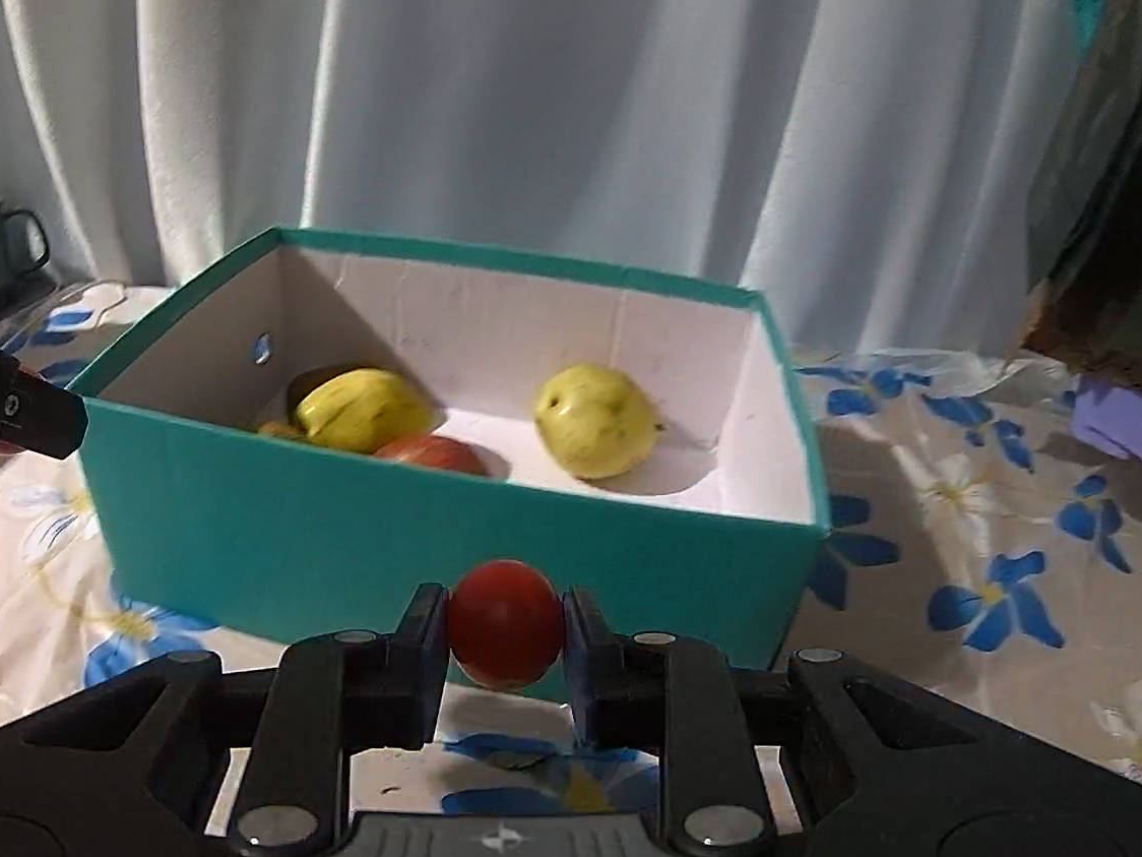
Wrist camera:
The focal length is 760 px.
If y counts upward from the bottom of the image, does max(y of the yellow pear at (594,420), y of the red tomato at (504,617)) equal the y of the yellow pear at (594,420)? yes
With +z pointing forward from the camera, does the red tomato at (504,617) have the greater z coordinate compared with the yellow pear at (594,420)? no
To drag a selection box from the center of the red tomato at (504,617) to the center of the yellow pear at (594,420) in top-origin pixel coordinates, would the y displacement be positive or negative? negative
